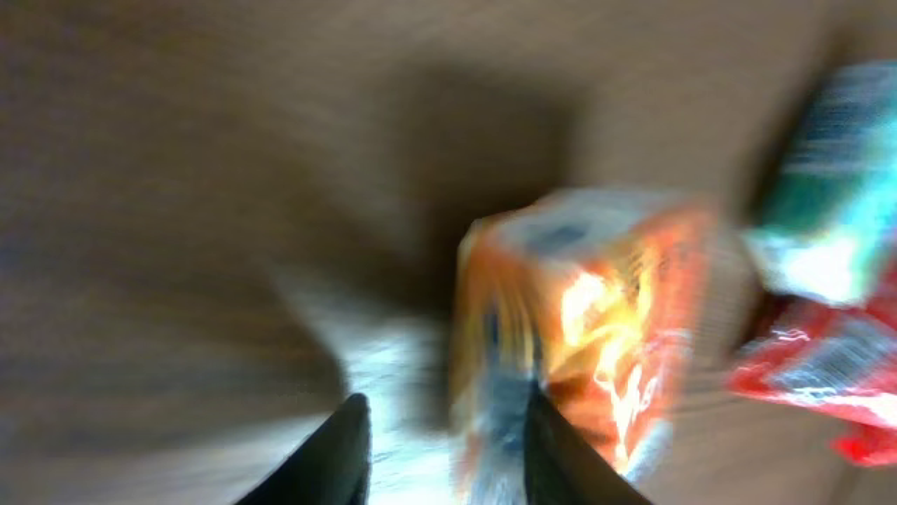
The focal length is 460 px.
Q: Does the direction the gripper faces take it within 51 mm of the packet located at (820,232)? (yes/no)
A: No.
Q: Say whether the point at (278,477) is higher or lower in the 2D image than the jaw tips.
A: Lower.
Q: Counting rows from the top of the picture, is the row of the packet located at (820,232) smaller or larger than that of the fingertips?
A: Smaller.
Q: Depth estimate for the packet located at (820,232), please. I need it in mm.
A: 149 mm.
